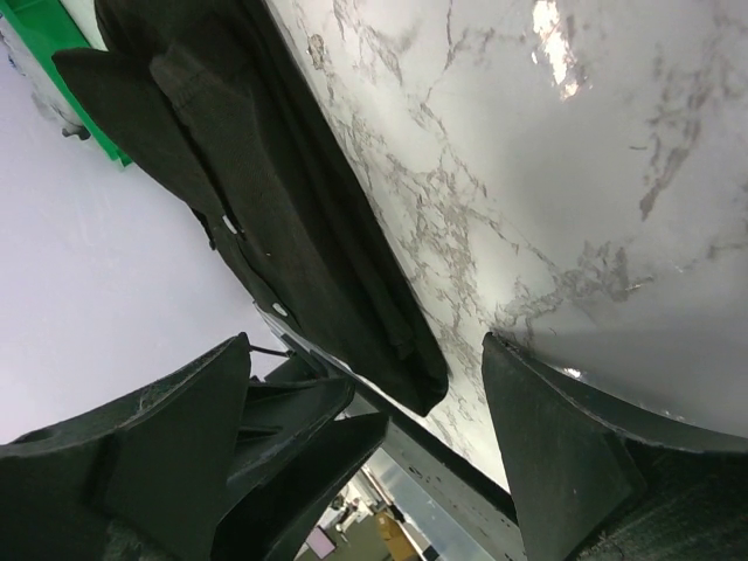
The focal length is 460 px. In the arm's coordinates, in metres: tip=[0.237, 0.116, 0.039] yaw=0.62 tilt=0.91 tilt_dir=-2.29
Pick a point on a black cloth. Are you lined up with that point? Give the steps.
Black cloth: pixel (199, 90)
Going straight down, the gripper lands at: (441, 289)
Offset right in the picture ≈ -0.100 m
Offset up in the picture ≈ 0.036 m
Picture right, in the arm's axes = (cos(yaw), sin(yaw)) = (cos(0.62), sin(0.62)) = (0.814, 0.581)
Picture up, in the arm's axes = (-sin(yaw), cos(yaw)) = (-0.581, 0.814)
Move = offset right × picture right + offset up × picture up = -0.100 × (0.814, 0.581) + 0.036 × (-0.581, 0.814) = (-0.102, -0.029) m
Goal = tip + move = (0.237, 0.116) + (-0.102, -0.029) = (0.135, 0.087) m
Length of the move = √((-0.102)² + (-0.029)²) = 0.106 m
Lined up (within 0.02 m)? 0.106 ≥ 0.02, so no
